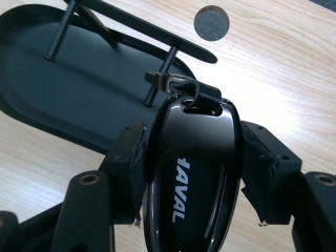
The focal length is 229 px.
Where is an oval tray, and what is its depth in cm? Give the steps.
Location: (28, 67)
Opposite edges: (49, 131), (88, 31)
Size in pixels = √((88 - 49)² + (131 - 31)²) = 107 px
Actual size ≈ 15.1 cm
Depth = focal length × actual size / size in pixels = 229 × 15.1 / 107 = 32.3 cm
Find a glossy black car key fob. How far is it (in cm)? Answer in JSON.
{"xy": [191, 178], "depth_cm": 9.0}
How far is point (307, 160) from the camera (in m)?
0.32
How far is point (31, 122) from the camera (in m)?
0.32
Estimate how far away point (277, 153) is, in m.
0.07
